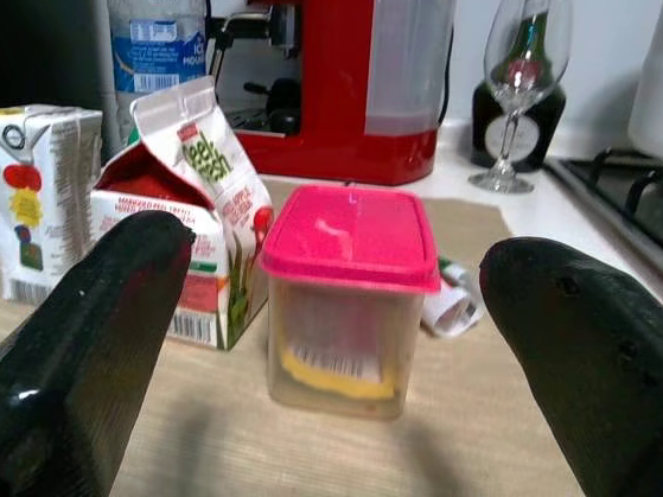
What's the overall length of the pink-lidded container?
My estimate is 9.7 cm.
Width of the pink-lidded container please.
Around 5.3 cm across.
